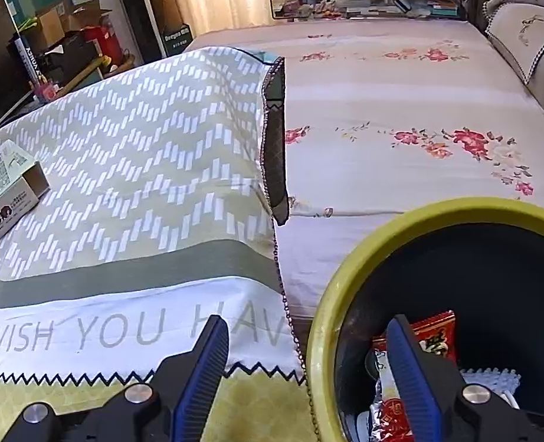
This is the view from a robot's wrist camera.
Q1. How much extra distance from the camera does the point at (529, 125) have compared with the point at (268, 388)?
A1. ~85.8 centimetres.

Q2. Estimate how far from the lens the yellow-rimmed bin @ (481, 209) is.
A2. ~22.3 centimetres.

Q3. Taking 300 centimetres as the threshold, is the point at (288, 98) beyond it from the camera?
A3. No.

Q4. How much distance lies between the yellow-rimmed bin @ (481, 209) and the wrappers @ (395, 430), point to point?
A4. ~16.3 centimetres.

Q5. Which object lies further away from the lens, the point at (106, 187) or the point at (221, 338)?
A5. The point at (106, 187).

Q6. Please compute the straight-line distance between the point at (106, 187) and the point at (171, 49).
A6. ~242.6 centimetres.

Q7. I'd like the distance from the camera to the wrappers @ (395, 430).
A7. ~19.8 centimetres.

